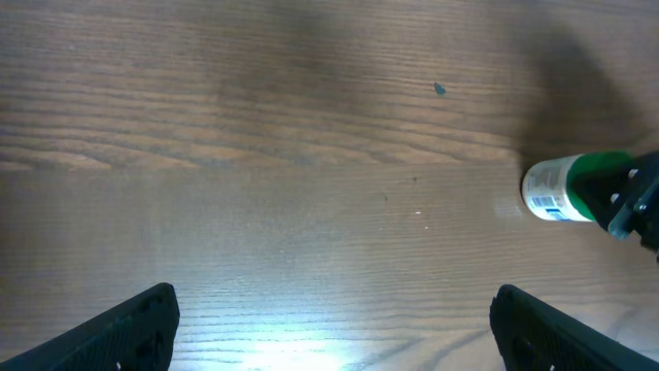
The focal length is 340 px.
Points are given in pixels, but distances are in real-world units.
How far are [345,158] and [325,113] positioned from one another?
0.160 feet

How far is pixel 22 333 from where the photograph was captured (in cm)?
27.2

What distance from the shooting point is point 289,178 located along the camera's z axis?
325 mm

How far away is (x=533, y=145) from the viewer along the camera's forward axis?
0.384 m

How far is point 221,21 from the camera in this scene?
1.069 feet

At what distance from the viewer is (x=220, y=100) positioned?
319 mm

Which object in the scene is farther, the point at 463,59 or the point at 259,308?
the point at 463,59

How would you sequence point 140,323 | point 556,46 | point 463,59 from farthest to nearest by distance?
point 556,46, point 463,59, point 140,323

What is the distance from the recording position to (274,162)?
324 mm

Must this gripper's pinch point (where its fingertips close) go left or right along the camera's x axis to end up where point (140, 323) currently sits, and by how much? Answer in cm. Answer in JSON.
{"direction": "left", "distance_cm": 4.4}

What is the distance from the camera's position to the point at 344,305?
0.326m

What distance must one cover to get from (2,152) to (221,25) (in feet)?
0.716

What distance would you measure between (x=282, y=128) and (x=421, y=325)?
0.796ft

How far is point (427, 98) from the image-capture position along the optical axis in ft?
1.188

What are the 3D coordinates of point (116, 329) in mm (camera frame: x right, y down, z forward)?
(-46, 30, 70)

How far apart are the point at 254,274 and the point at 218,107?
0.529ft

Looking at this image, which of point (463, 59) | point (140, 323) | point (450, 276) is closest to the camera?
point (140, 323)

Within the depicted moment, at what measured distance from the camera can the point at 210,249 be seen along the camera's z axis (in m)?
0.306

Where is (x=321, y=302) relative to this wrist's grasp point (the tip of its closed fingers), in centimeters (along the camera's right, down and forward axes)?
(-0.9, 7.8, 22.6)

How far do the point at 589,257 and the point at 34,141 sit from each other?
579mm

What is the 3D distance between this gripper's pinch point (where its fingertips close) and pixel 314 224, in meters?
0.232

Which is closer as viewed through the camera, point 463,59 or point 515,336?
point 515,336

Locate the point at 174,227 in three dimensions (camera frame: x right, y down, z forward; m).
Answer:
(-0.143, 0.037, 0.301)

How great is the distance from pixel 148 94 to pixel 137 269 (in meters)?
0.159

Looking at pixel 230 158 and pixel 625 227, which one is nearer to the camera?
pixel 625 227

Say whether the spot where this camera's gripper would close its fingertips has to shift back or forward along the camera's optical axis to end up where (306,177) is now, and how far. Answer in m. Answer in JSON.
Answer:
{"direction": "forward", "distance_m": 0.233}

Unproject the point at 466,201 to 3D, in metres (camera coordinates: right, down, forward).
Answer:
(0.145, 0.017, 0.361)
